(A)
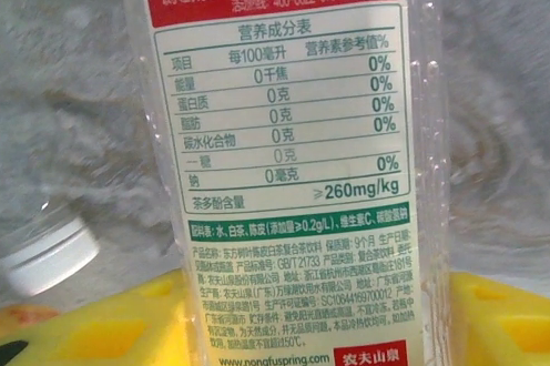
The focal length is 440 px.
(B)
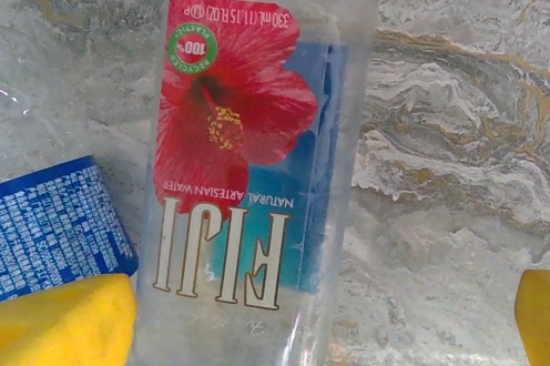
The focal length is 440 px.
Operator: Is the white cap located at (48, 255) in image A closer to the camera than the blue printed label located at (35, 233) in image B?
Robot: no
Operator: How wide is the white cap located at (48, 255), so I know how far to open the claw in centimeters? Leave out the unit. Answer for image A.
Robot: 1.8
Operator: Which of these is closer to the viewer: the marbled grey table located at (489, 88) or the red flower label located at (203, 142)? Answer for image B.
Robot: red flower label
